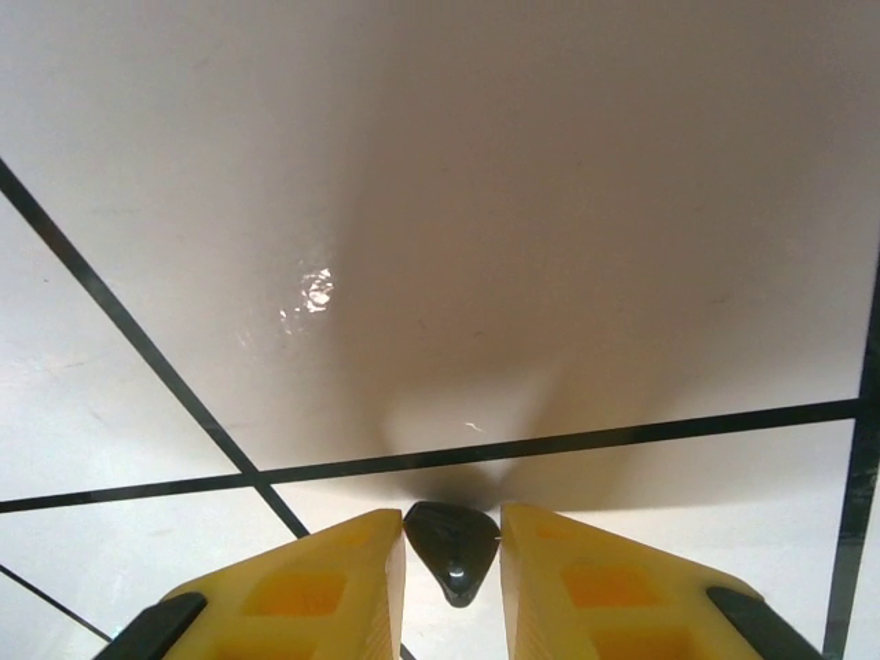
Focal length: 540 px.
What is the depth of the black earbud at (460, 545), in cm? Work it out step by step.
Physical span ≈ 1.6 cm
Opposite edges: (432, 502), (483, 580)
Span in pixels = √((483 − 432)² + (580 − 502)²) = 93 px
Distance = focal length × physical span / span in pixels = 540 × 1.6 / 93 = 9.3 cm
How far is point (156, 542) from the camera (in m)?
0.126
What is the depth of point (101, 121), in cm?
6.2
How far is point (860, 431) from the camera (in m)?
0.075
